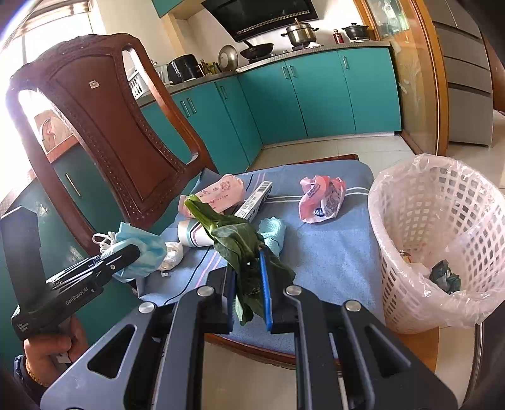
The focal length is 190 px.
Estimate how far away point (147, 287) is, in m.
0.292
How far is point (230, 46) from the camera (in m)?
1.334
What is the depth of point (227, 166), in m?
1.240
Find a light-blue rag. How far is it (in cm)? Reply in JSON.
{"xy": [272, 229], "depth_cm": 29.0}
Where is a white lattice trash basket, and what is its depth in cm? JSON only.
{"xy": [409, 208], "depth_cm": 27.6}
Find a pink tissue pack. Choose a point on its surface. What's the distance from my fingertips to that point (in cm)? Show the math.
Where the fingertips would meet: at (251, 258), depth ≈ 12.9 cm
Pink tissue pack: at (321, 201), depth ≈ 27.3 cm
Ahead = object depth - fingertip depth = 27.3 - 12.9 = 14.4 cm
Right of the fingertips ≈ 10.5 cm
Down from the fingertips ≈ -4.1 cm
Total distance = √(ahead² + right² + down²) = √(14.4² + 10.5² + (-4.1)²) = 18.3 cm
